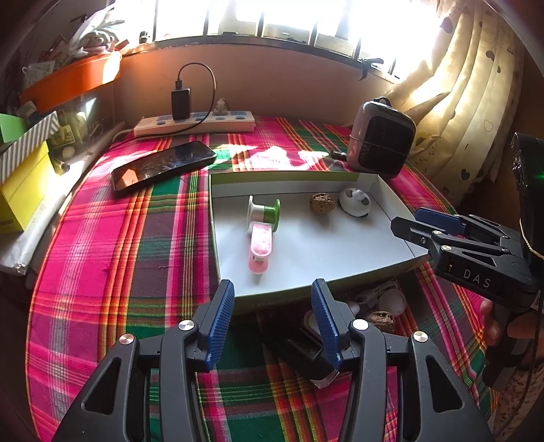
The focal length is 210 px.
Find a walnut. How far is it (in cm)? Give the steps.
Pixel: (322, 203)
Edges: (310, 205), (334, 201)
Size in the image = √((334 - 310)² + (205 - 201)²) = 24 px
True size ≈ 2.9 cm
Depth = focal length · true size / size in the image = 210 · 2.9 / 24 = 25.4 cm
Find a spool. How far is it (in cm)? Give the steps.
Pixel: (257, 214)
Edges: (247, 212), (279, 215)
Size in the image = √((279 - 247)² + (215 - 212)²) = 32 px
True size ≈ 3.1 cm
Depth = focal length · true size / size in the image = 210 · 3.1 / 32 = 20.3 cm
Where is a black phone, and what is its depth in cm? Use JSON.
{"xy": [189, 157], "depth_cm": 27.9}
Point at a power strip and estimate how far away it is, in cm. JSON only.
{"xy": [237, 120], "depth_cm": 37.1}
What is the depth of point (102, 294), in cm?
13.9
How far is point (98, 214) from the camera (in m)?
0.197
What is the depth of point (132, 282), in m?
0.156
